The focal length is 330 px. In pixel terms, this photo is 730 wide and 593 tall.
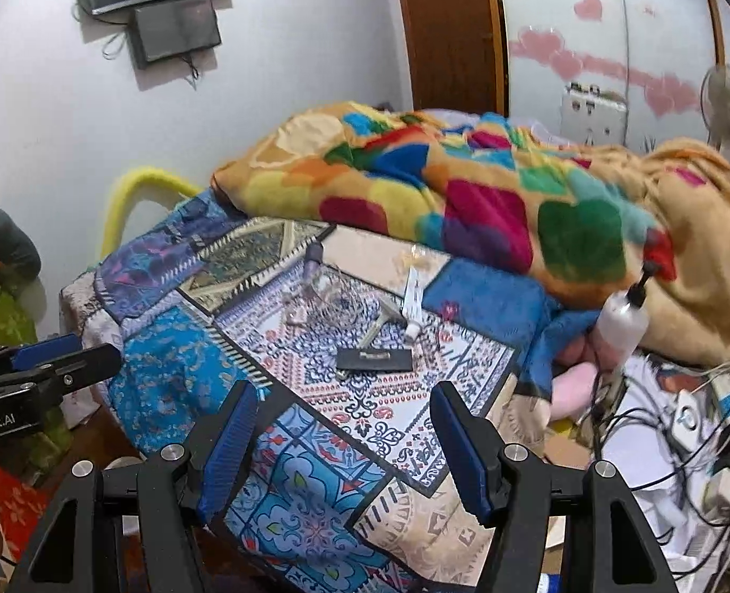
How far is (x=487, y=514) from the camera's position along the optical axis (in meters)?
0.065

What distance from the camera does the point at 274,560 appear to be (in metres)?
0.247

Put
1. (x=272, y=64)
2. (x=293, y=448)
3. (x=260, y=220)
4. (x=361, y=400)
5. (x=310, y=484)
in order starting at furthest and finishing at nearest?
(x=272, y=64)
(x=260, y=220)
(x=361, y=400)
(x=293, y=448)
(x=310, y=484)

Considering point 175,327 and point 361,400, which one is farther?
point 175,327

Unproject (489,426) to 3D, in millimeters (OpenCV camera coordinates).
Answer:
(39, 40, 90)

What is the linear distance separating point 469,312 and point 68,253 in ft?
4.417

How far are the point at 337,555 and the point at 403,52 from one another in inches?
123.07

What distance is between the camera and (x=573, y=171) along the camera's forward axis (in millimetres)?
435

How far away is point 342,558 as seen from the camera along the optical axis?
0.700 ft

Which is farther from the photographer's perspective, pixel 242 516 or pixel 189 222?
pixel 189 222

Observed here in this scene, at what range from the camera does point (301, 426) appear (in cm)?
27.7

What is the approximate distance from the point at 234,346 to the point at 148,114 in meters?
1.243

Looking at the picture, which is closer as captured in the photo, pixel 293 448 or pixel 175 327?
pixel 293 448

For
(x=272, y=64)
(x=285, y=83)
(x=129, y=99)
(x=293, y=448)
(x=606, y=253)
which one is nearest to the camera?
(x=293, y=448)

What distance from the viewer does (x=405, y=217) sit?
52.4cm

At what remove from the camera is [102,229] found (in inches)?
37.99

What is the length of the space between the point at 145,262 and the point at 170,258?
4.8 centimetres

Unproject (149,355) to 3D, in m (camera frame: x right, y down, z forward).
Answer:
(-0.283, 0.077, 0.361)

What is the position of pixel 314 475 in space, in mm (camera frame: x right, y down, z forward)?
(-40, 149, 241)

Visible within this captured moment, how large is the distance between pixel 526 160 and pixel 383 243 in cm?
31.9

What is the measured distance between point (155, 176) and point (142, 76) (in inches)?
17.97

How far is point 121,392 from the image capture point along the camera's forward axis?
0.373m

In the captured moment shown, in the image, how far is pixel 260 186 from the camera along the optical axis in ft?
2.188
